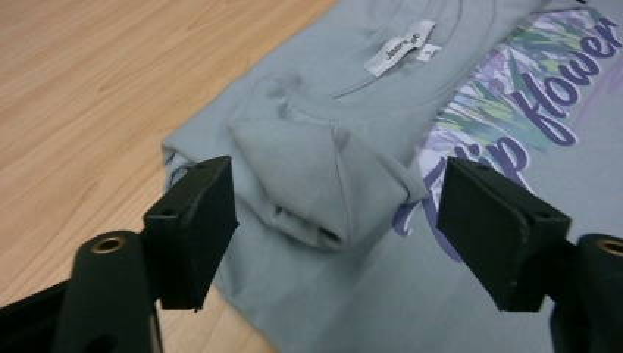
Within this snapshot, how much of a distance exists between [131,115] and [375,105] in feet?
0.494

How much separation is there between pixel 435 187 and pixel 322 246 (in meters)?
0.066

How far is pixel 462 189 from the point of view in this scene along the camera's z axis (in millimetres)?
93

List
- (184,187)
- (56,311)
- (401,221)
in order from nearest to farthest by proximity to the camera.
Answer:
(56,311), (184,187), (401,221)

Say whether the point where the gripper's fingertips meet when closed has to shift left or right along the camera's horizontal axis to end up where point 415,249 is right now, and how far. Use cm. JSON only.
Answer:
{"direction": "right", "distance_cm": 3.7}

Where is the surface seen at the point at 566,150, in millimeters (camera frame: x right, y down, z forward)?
(129, -13, 160)

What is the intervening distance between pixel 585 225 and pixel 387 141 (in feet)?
0.313

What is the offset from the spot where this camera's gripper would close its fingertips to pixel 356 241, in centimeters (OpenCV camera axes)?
(0.9, 2.5, 2.3)

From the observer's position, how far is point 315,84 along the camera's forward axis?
0.602ft

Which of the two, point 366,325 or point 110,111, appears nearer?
point 366,325

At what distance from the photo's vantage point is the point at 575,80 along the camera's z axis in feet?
0.593

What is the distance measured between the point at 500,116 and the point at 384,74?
0.068 meters

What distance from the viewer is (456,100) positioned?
18.1 centimetres

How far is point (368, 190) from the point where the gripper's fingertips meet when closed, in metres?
0.032

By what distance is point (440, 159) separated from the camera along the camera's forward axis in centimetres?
16.4

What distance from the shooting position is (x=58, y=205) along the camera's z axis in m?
0.173

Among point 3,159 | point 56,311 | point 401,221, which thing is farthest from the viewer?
point 3,159

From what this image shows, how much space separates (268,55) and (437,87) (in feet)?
0.334

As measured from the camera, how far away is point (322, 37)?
0.205 m

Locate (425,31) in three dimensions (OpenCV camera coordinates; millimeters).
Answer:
(70, -89, 195)

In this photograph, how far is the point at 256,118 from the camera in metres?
0.148

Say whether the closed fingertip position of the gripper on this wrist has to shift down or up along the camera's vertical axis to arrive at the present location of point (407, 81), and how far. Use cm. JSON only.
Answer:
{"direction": "up", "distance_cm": 5.5}

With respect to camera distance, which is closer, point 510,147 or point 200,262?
point 200,262

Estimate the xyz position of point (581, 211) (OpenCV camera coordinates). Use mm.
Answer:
(124, 16, 145)

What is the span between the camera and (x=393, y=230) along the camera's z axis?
149 mm

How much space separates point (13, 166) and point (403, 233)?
0.739 feet

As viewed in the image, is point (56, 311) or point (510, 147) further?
point (510, 147)
